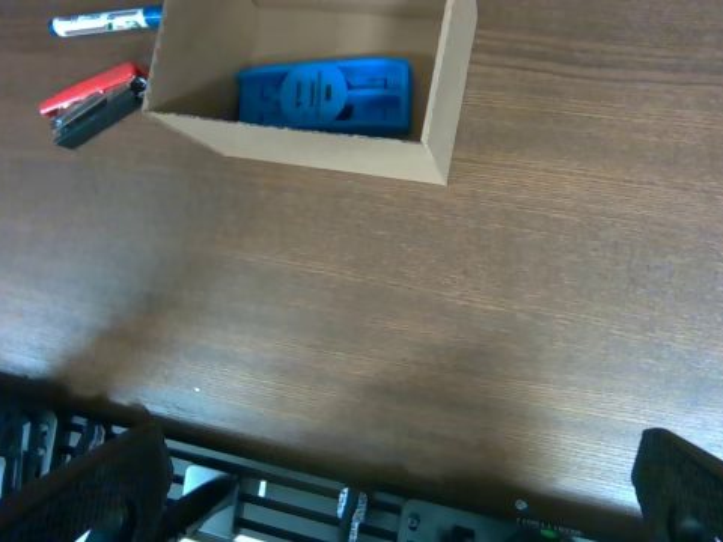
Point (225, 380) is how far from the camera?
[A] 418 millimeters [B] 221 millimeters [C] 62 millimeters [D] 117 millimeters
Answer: A
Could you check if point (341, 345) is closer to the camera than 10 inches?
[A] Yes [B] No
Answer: B
